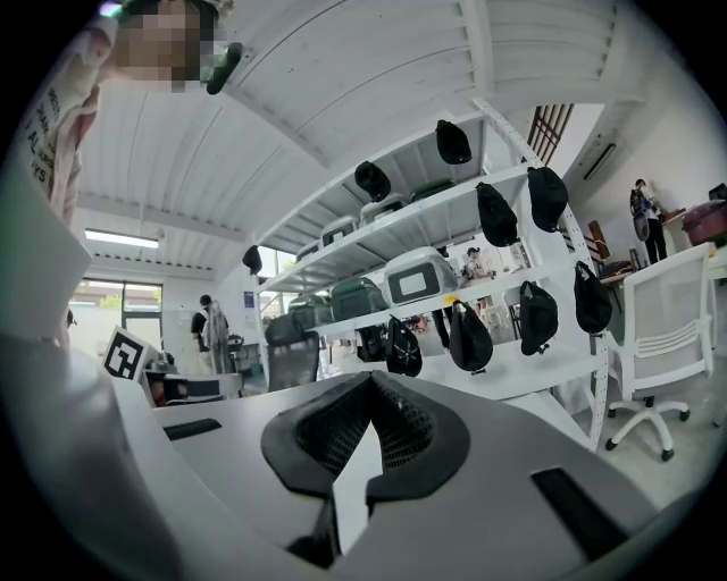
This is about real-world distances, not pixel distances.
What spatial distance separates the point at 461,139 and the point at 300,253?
1.235m

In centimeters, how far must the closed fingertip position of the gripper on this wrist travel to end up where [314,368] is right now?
71.6

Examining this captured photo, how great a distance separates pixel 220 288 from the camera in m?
3.489

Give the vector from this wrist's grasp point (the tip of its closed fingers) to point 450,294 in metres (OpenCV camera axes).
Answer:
(0.306, -0.034, 0.509)

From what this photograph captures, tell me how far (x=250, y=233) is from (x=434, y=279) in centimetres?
310.7

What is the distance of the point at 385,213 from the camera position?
91.8cm

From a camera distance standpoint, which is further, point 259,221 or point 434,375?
point 259,221

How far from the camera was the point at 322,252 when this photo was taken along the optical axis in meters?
0.920

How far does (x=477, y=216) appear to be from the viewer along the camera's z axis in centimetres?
88.3

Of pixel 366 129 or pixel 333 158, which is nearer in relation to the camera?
pixel 366 129

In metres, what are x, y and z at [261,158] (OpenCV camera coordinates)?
(-1.203, -1.447, 1.427)

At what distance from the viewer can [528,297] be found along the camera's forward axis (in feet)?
1.444

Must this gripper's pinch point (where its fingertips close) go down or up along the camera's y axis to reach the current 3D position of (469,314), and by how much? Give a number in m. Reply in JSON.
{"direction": "down", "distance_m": 0.037}

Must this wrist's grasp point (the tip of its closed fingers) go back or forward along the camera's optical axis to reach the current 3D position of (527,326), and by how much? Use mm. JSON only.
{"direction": "forward", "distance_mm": 317}

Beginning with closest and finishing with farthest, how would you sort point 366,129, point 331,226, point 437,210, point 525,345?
point 525,345
point 437,210
point 331,226
point 366,129

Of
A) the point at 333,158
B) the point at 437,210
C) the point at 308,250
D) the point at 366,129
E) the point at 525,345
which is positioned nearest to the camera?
the point at 525,345

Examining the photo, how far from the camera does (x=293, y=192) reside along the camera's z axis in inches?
80.18

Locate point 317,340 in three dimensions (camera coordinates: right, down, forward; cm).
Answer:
(-24.5, 23.7, 74.9)

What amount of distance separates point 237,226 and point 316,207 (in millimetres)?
2208

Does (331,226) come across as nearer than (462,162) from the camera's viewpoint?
No

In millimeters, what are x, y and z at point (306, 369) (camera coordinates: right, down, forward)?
(-303, 373, 731)

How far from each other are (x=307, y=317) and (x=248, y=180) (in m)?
1.962

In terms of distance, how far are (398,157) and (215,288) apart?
4767 mm

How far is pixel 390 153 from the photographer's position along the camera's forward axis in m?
0.794

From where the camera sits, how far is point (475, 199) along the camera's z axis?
680mm

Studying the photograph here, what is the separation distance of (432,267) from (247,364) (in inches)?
176.98

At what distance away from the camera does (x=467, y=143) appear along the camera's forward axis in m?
0.570
